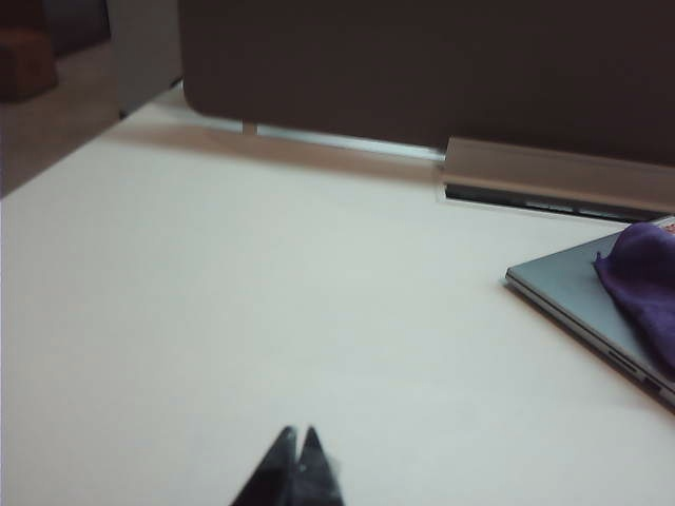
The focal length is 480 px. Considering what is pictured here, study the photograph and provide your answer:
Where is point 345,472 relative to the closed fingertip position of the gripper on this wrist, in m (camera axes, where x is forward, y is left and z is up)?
(0.214, -0.009, -0.103)

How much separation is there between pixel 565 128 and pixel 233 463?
2.148 ft

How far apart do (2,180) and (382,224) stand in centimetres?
213.5

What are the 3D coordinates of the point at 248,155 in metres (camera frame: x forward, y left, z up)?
(0.727, 0.149, 0.150)

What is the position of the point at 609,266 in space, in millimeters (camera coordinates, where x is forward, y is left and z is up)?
(496, -271, -12)

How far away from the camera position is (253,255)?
1.650 ft

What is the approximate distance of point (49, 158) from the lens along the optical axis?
2.275 m

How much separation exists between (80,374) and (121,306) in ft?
0.257

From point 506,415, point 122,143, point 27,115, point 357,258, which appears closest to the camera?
point 506,415

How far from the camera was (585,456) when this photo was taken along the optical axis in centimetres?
33.6

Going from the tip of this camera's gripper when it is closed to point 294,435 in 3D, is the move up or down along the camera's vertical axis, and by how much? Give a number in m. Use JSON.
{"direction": "down", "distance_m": 0.086}

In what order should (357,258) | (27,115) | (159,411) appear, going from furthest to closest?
(27,115)
(357,258)
(159,411)

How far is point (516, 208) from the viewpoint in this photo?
2.187ft

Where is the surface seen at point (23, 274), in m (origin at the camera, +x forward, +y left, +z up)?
(0.441, 0.296, -0.019)

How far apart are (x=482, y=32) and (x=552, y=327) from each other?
42.0cm

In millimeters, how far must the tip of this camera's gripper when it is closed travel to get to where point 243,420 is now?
259

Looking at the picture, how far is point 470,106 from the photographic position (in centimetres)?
71.3

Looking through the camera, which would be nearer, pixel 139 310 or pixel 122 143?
pixel 139 310

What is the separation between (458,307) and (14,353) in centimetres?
37.4

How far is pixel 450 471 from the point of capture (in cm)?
31.7

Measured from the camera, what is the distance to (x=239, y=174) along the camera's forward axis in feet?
2.185

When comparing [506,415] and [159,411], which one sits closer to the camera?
[159,411]

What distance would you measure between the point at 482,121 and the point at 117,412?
61.8 centimetres

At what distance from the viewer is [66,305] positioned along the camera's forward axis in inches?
16.26

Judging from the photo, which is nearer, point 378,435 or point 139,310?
point 378,435

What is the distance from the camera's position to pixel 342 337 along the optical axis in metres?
0.412

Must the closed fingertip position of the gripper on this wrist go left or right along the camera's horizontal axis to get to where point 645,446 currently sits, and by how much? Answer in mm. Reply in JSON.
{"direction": "right", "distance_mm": 227}
